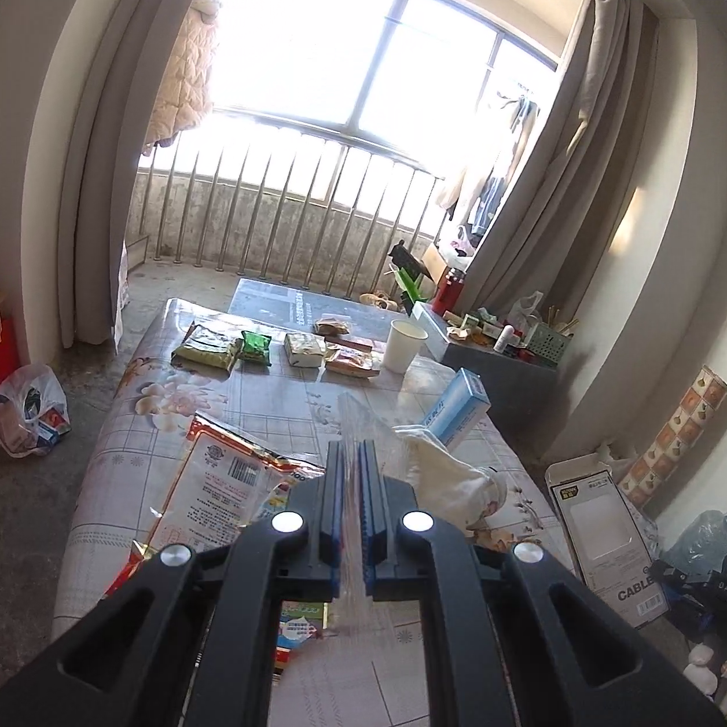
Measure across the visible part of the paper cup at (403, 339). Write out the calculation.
Real span ≈ 9.8 cm
Edges: (389, 369), (412, 323)
Apparent span = √((412 − 389)² + (369 − 323)²) = 51 px
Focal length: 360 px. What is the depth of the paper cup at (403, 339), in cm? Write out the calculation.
Depth = focal length × real span ÷ apparent span = 360 × 9.8 ÷ 51 = 69.2 cm
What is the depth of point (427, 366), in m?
0.748
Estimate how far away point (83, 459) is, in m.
0.770
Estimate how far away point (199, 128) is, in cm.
145.3
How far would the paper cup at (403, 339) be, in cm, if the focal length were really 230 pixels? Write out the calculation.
Depth = focal length × real span ÷ apparent span = 230 × 9.8 ÷ 51 = 44.2 cm
